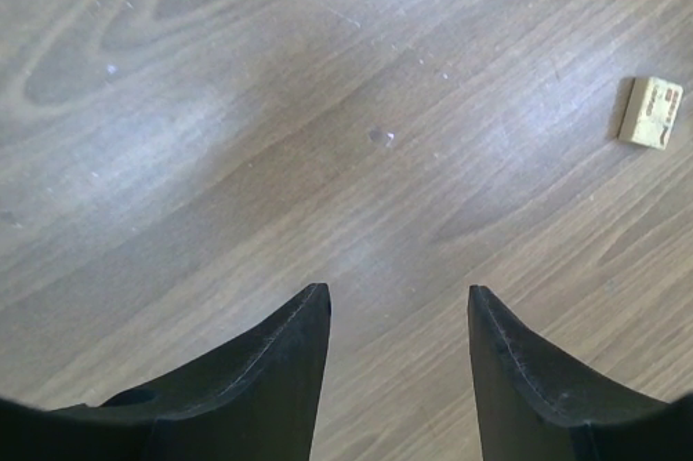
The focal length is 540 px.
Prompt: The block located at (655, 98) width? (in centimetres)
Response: About 2.3cm, judging by the image.

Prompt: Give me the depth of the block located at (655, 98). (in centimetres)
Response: The camera is 26.3cm from the block located at (655, 98).

